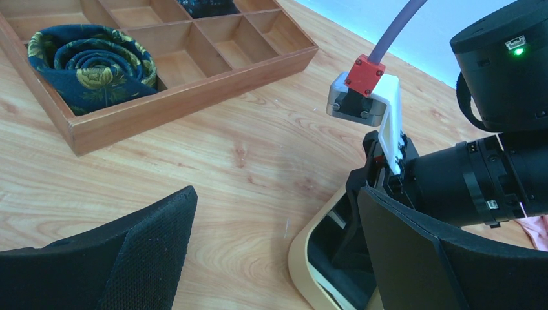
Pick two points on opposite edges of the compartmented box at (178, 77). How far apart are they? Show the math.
Actual size ≈ 29.3 cm
Opposite edges: (22, 77), (283, 77)
Size in the image = 283 − 22 = 261 px
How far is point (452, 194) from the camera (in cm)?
18.2
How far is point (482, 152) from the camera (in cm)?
17.7
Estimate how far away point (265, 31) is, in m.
0.455
